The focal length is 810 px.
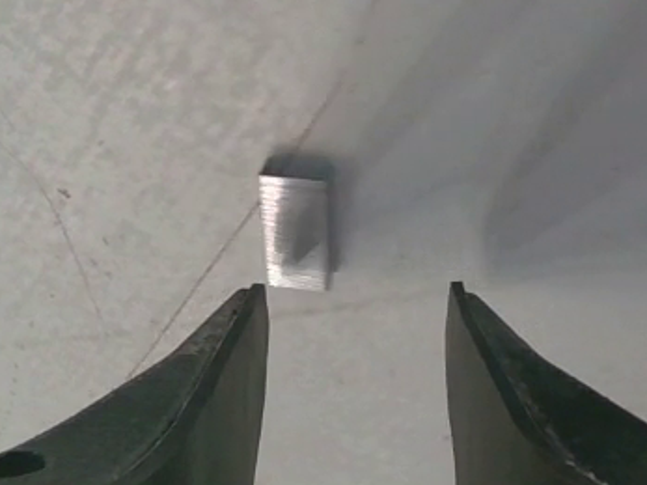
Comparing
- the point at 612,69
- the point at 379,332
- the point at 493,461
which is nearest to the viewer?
the point at 493,461

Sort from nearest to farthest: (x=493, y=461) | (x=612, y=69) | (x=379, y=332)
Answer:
(x=493, y=461), (x=612, y=69), (x=379, y=332)

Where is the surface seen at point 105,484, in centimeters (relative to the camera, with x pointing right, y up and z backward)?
(-1.8, -2.0, -6.7)

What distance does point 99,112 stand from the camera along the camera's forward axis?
0.153 m

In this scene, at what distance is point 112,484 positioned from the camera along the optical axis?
0.066 m

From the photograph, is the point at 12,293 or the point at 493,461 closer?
the point at 493,461

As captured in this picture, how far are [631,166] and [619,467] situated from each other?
77 mm

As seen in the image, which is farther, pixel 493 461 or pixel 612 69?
pixel 612 69

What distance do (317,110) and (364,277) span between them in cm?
3.8

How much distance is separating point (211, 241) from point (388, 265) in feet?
0.120

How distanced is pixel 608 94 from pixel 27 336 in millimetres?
145

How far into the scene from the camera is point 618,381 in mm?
166

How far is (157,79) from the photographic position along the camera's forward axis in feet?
0.479

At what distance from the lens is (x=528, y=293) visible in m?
0.158

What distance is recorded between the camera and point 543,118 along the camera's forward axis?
134 millimetres

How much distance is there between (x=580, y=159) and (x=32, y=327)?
5.19 inches

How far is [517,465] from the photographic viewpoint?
0.082 m

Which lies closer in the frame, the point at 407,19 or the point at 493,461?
the point at 493,461

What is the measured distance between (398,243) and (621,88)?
51mm

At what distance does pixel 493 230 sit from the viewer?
15.0 cm

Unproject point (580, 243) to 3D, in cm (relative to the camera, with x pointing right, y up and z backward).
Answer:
(4.8, 0.0, -14.8)

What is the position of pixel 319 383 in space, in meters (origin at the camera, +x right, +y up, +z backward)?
(-0.001, -0.032, -0.186)

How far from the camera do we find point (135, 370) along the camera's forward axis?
19.7 cm
